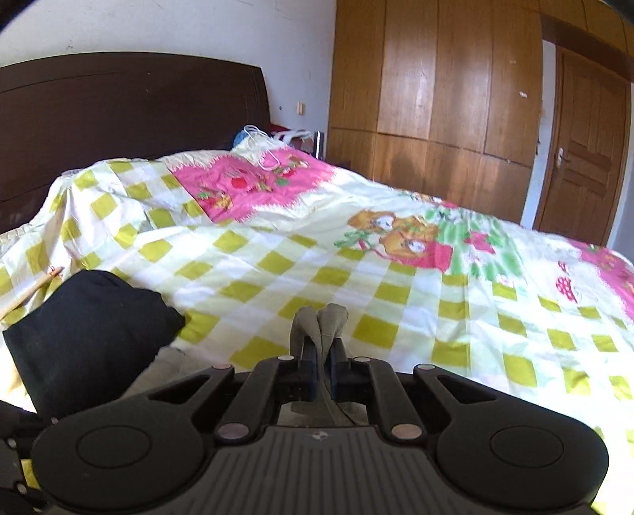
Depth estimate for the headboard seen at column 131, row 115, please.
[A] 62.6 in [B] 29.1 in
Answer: B
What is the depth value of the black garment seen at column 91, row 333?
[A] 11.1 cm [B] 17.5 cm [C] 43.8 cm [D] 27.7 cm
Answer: D
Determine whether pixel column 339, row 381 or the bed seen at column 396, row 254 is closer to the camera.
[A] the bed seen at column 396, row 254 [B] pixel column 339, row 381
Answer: B
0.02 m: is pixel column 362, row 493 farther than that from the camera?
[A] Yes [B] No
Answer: A
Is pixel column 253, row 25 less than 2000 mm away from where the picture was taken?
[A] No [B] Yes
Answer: B
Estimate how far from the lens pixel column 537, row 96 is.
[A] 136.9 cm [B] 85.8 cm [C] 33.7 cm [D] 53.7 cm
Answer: A
